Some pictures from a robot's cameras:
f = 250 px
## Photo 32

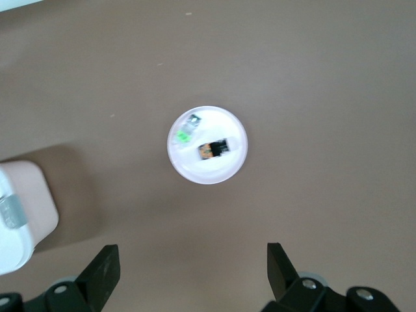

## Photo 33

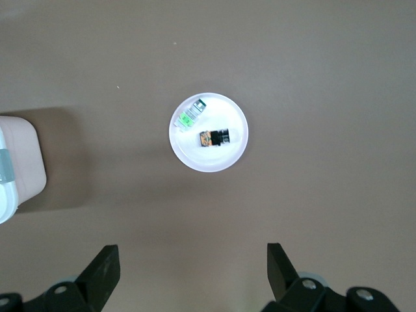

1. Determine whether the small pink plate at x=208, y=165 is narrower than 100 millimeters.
Nope
